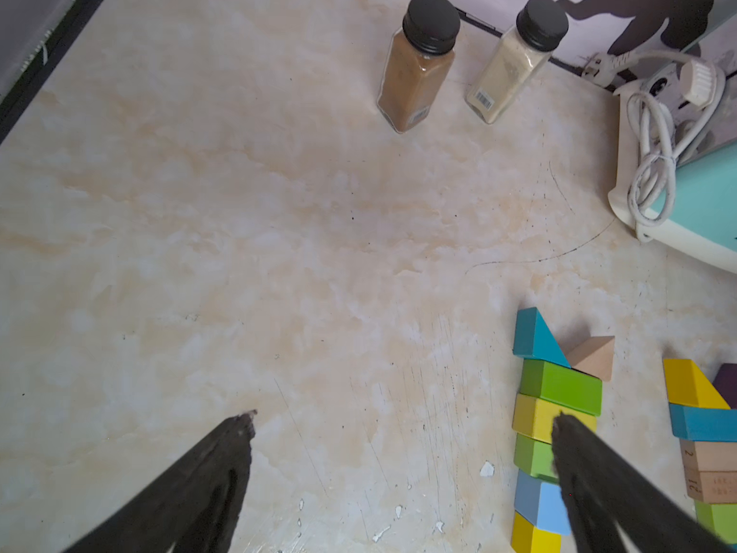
How much more forward travel do the fingers need to be level with the green bar at (569, 388)? (in millimetres) Use a full sentence. In the gripper's forward direction, the gap from the tips to the green bar at (569, 388) measures 134 millimeters.
What's the approach-axis offset to the yellow cube at (534, 412) from the fingertips? (in millimetres) Use a full sentence. For the fingertips to be even with the yellow cube at (534, 412), the arm must advance 118 millimeters.
how far left-right is the yellow cube at (534, 412) relative to the hand
(in millimetres) Use a full sentence. The left-right offset of the yellow cube at (534, 412) with respect to the end effector is 114 millimeters to the right.
